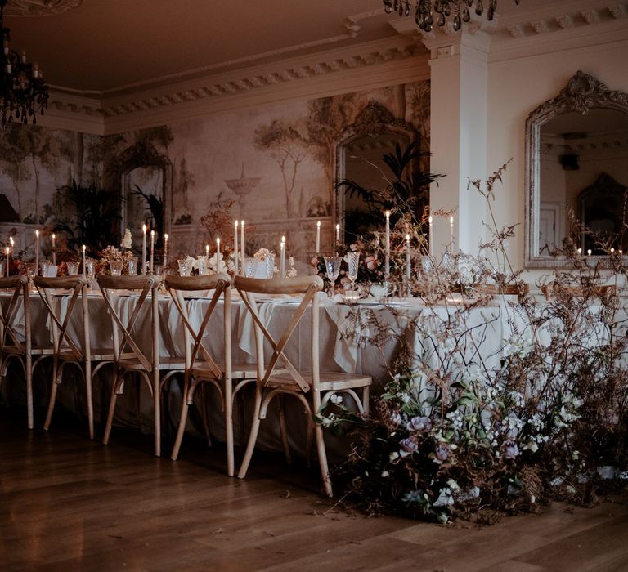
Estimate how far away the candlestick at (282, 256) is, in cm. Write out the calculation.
Opposite edges: (283, 235), (282, 277)
Physical span ≈ 23.3 cm
Span in the image = sqrt((283 - 282)^2 + (277 - 235)^2) = 42 px
Focal length ≈ 820 px
Depth = focal length * physical span / span in the image = 820 * 23.3 / 42 = 454.9 cm
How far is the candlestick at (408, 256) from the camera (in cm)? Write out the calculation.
Opposite edges: (408, 233), (408, 280)
Physical span ≈ 19.9 cm
Span in the image = 280 - 233 = 47 px
Depth = focal length * physical span / span in the image = 820 * 19.9 / 47 = 347.2 cm
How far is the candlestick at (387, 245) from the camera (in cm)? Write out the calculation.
Opposite edges: (387, 209), (387, 281)
Physical span ≈ 32.3 cm
Span in the image = 281 - 209 = 72 px
Depth = focal length * physical span / span in the image = 820 * 32.3 / 72 = 367.9 cm
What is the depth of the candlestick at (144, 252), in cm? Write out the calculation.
Opposite edges: (144, 223), (143, 274)
Physical span ≈ 34.0 cm
Span in the image = sqrt((144 - 143)^2 + (274 - 223)^2) = 51 px
Depth = focal length * physical span / span in the image = 820 * 34.0 / 51 = 546.7 cm
